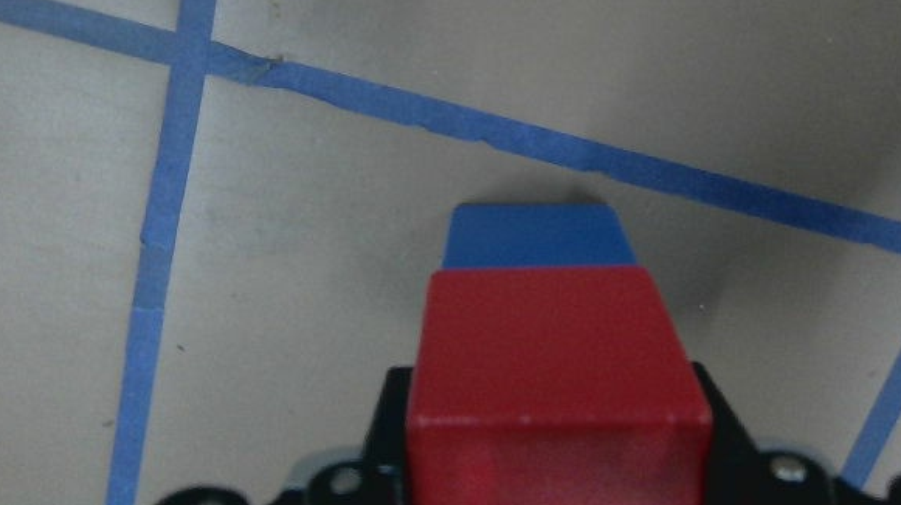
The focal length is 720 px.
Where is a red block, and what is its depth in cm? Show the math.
Location: (557, 403)
Edge pixels: (411, 391), (700, 391)
Size in the image = 700 - 411 = 289 px
Actual size ~ 4.9 cm
Distance = focal length * actual size / size in the image = 720 * 4.9 / 289 = 12.2 cm
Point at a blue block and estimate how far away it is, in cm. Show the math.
Location: (492, 236)
Edge pixels: (448, 237), (621, 233)
Size in the image = sqrt((621 - 448)**2 + (237 - 233)**2) = 173 px
Actual size ~ 4.7 cm
Distance = focal length * actual size / size in the image = 720 * 4.7 / 173 = 19.6 cm
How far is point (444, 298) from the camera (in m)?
0.150
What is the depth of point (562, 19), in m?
0.201
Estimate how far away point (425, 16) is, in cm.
20.1
